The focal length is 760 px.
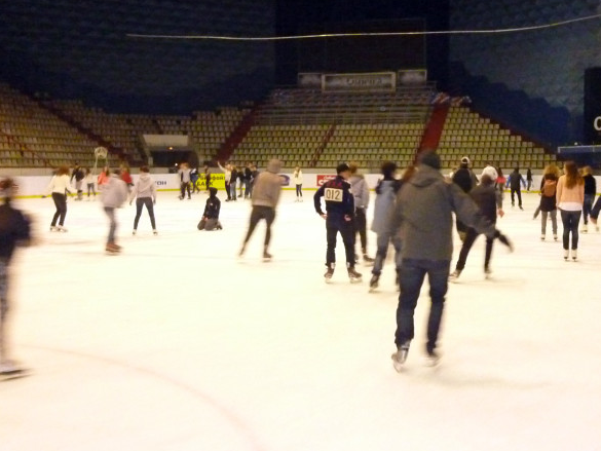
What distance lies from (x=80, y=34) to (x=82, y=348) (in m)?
27.7

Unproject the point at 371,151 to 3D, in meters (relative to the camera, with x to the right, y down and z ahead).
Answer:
(3.00, -3.12, 31.67)

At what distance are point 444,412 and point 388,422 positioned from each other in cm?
35

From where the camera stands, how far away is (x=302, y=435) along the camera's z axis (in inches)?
145

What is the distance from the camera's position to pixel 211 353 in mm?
5375

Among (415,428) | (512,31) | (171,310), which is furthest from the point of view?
(512,31)

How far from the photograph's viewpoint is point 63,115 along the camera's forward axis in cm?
3080

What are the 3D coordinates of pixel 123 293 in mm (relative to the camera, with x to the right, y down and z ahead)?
(-1775, 682, 7959)

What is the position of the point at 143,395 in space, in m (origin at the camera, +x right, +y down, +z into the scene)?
(-0.88, 0.96, 4.45)

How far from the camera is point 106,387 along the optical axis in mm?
4609

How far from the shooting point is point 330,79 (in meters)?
35.3

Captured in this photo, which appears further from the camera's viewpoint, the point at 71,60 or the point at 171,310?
the point at 71,60

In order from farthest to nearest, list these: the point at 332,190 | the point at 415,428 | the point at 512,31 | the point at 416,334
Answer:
the point at 512,31 → the point at 332,190 → the point at 416,334 → the point at 415,428

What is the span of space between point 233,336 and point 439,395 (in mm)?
2057

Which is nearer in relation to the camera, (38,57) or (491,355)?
(491,355)

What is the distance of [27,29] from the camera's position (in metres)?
30.0

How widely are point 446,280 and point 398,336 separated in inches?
18.5

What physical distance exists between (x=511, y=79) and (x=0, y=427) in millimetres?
28570

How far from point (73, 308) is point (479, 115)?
26.4 metres

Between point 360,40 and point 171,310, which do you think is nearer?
point 171,310

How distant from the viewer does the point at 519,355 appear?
5.16 meters

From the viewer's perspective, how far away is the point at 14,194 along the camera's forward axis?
488 centimetres

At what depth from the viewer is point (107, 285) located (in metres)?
8.50
